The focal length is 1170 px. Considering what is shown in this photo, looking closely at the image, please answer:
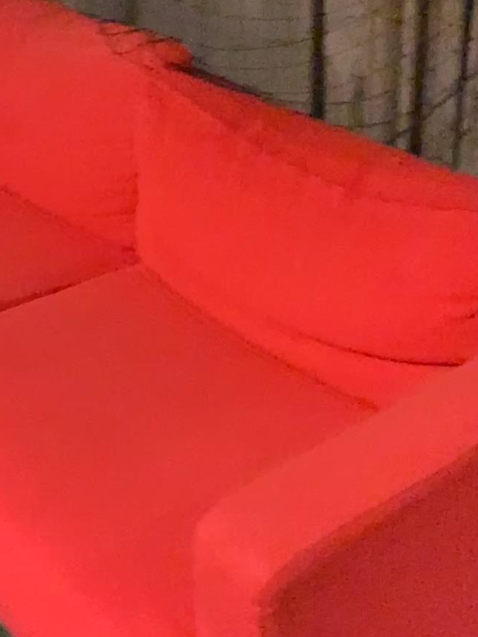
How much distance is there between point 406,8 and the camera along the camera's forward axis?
6.66ft

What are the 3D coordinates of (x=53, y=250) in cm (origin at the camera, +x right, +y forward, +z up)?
(-36, 227, 13)

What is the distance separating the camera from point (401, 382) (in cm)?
167

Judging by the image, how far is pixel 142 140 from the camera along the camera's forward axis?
2078 millimetres

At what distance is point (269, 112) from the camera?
2.05 meters

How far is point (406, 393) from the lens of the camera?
4.85ft

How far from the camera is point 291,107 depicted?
244cm

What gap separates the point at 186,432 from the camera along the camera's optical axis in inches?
68.0

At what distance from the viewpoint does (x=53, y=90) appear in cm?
234

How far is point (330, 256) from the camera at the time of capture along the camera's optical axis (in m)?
1.81

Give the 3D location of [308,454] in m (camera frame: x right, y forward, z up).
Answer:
(0.08, 1.35, -0.15)
